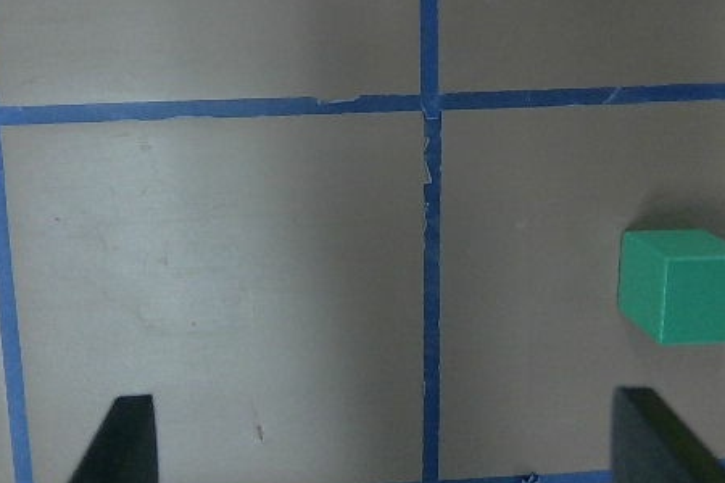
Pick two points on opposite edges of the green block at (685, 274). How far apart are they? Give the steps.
Physical size ≈ 6.7 cm
Edges: (685, 229), (685, 345)
Size in the image = 345 - 229 = 116 px
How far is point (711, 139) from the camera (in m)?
0.432
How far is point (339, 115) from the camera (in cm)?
41.6
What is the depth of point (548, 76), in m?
0.419
